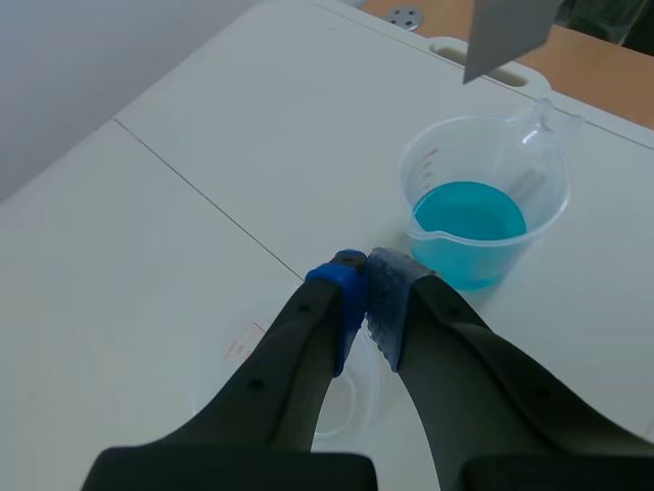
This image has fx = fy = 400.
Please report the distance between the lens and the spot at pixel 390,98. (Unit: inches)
about 14.9 in
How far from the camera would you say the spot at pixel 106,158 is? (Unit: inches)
about 16.1 in
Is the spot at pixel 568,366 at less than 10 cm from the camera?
no
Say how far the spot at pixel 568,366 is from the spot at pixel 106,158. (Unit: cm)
about 44.3 cm
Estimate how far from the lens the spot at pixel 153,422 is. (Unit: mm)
about 277 mm
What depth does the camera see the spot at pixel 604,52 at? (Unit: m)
about 0.648 m
